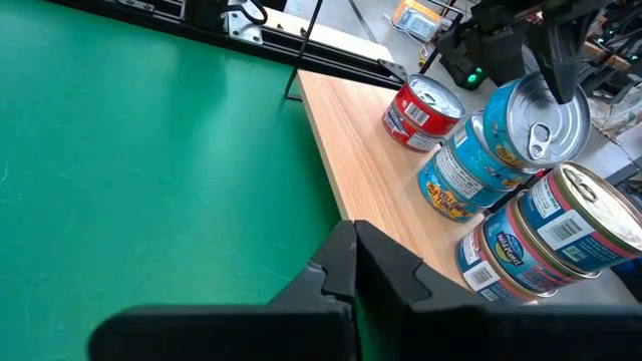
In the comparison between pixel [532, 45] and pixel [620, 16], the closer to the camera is pixel [532, 45].
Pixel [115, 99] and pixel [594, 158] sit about 3999 mm from each other.
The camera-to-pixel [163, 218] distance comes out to 283 mm.
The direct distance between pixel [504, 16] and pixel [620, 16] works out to 3225 mm.
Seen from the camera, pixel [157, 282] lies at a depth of 249 mm.
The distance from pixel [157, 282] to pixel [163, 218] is 58 mm.
